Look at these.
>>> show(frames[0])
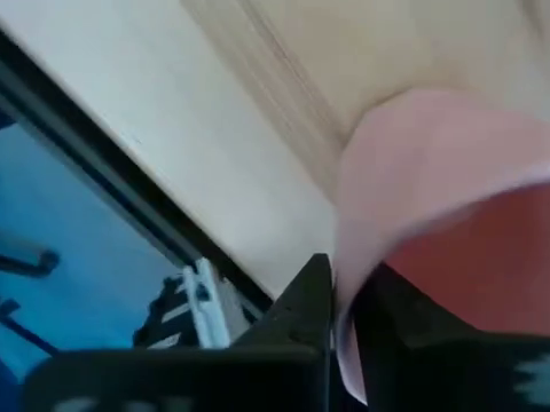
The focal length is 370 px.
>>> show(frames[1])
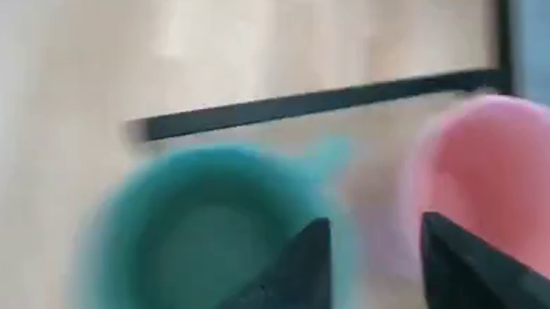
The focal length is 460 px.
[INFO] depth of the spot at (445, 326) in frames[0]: 6 cm
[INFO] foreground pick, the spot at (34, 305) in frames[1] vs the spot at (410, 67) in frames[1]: the spot at (34, 305) in frames[1]
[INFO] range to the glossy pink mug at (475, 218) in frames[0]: 14 cm
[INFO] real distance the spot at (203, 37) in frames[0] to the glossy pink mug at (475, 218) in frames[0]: 13 cm
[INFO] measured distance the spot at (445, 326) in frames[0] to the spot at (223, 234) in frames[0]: 15 cm
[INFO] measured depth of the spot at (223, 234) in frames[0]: 20 cm
